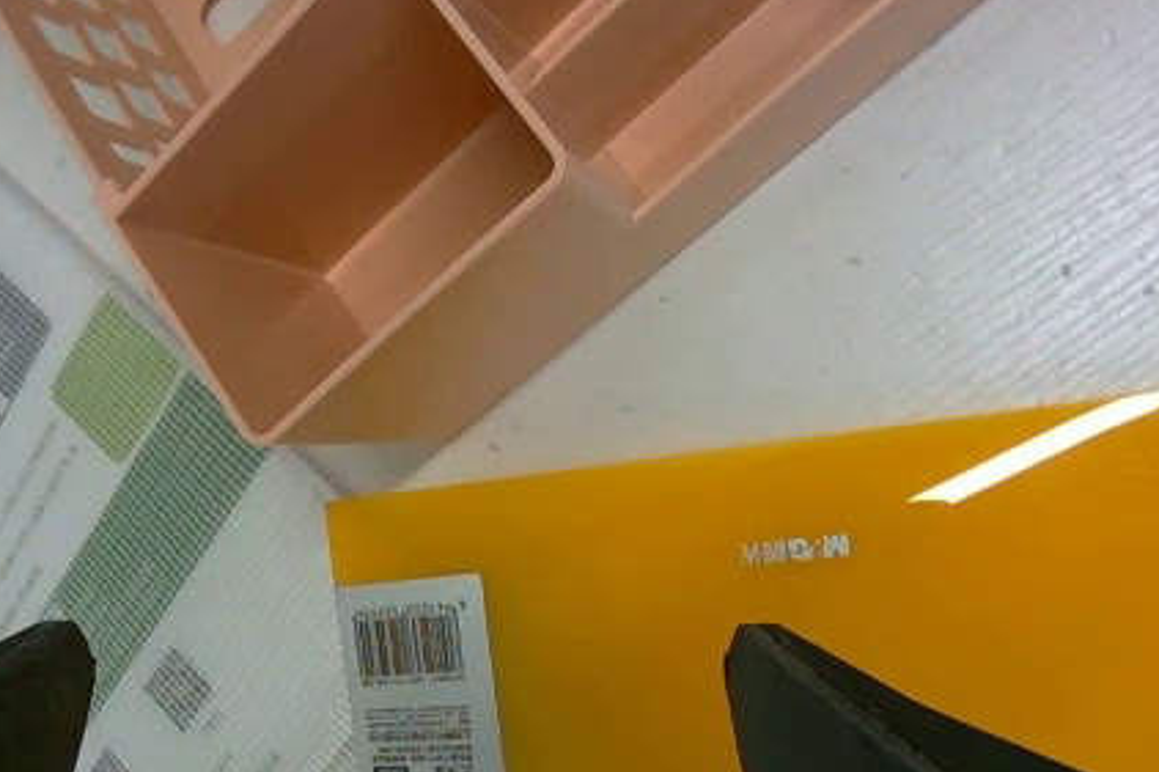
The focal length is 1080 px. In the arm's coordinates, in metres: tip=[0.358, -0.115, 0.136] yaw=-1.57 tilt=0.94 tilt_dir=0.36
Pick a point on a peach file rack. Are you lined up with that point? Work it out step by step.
Peach file rack: pixel (399, 108)
Spot straight below the gripper: (641, 580)
Error right in the picture ≈ -0.049 m
Error up in the picture ≈ 0.111 m
Picture right, in the arm's axes = (cos(yaw), sin(yaw)) = (cos(-1.57), sin(-1.57)) = (0.001, -1.000)
Picture up, in the arm's axes = (-sin(yaw), cos(yaw)) = (1.000, 0.001)
Move = error right · picture right + error up · picture up = -0.049 · (0.001, -1.000) + 0.111 · (1.000, 0.001) = (0.111, 0.049) m
New position = tip + move = (0.358, -0.115) + (0.111, 0.049) = (0.469, -0.066) m
Distance to move = √(0.111² + 0.049²) = 0.121 m
Lined up (within 0.02 m)? 0.121 ≥ 0.02, so no
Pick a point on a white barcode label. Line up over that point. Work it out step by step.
White barcode label: pixel (418, 657)
Spot straight below the gripper: (641, 580)
Error right in the picture ≈ -0.057 m
Error up in the picture ≈ -0.021 m
Picture right, in the arm's axes = (cos(yaw), sin(yaw)) = (cos(-1.57), sin(-1.57)) = (0.001, -1.000)
Picture up, in the arm's axes = (-sin(yaw), cos(yaw)) = (1.000, 0.001)
Move = error right · picture right + error up · picture up = -0.057 · (0.001, -1.000) + (-0.021) · (1.000, 0.001) = (-0.021, 0.057) m
New position = tip + move = (0.358, -0.115) + (-0.021, 0.057) = (0.337, -0.058) m
Distance to move = √((-0.021)² + 0.057²) = 0.061 m
Lined up before moving (within 0.02 m)? 0.061 ≥ 0.02, so no
